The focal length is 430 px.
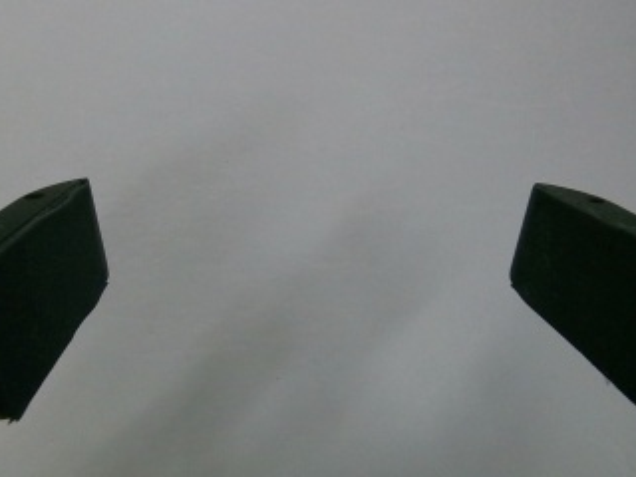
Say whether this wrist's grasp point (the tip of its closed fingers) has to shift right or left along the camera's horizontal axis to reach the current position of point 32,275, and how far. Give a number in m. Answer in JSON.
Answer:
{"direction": "left", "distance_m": 0.042}

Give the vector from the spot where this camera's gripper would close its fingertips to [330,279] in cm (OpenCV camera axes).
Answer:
(0.8, 2.0, 5.9)

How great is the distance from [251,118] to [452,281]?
0.112 meters

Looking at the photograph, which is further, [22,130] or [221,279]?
[22,130]

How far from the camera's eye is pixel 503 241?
179 mm

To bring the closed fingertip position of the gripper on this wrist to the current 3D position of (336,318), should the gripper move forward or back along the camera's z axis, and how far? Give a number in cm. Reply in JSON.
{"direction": "forward", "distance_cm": 5.3}

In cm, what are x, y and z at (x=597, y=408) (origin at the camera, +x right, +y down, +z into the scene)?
(9.5, 5.8, 15.4)

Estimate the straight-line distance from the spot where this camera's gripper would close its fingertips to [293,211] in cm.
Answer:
7.1

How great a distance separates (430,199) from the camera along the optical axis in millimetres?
185

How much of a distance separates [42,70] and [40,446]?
0.171m

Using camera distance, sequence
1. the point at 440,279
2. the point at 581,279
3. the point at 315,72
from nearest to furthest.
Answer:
the point at 581,279 < the point at 440,279 < the point at 315,72

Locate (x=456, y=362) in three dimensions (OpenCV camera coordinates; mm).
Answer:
(49, 44, 157)

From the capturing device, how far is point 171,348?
151mm

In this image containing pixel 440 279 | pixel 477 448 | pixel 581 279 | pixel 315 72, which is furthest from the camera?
pixel 315 72

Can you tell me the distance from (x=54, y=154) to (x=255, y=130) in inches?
3.52

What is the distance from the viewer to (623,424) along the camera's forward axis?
152 mm

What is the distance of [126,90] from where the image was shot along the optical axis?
19.9 cm

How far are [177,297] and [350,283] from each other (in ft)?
0.216

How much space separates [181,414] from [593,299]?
12.5 centimetres

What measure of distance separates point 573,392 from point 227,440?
4.71 inches

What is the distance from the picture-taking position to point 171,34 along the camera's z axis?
21.5 centimetres

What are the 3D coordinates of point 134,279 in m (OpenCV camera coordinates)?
(-0.071, 0.016, 0.161)

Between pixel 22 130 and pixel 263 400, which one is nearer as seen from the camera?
pixel 263 400

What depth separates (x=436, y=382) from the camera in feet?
0.503

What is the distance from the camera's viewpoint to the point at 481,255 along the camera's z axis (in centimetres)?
17.6

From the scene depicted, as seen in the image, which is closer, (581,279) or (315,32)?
(581,279)

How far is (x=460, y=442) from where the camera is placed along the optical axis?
14.6 centimetres
